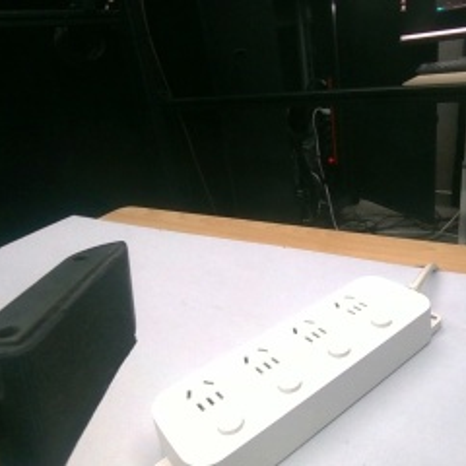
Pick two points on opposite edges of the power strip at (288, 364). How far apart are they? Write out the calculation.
True span ≈ 7.3 cm
Endpoints: (269, 330), (324, 427)
Span in the image = √((324 − 269)² + (427 − 330)²) = 112 px
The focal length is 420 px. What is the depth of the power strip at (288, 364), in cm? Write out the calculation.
Distance = focal length × true span / span in the image = 420 × 7.3 / 112 = 27.4 cm
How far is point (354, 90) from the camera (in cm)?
109.0
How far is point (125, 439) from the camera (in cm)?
26.5
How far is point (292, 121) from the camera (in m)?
1.794
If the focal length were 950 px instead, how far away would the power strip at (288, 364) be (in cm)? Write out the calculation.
Distance = focal length × true span / span in the image = 950 × 7.3 / 112 = 61.9 cm
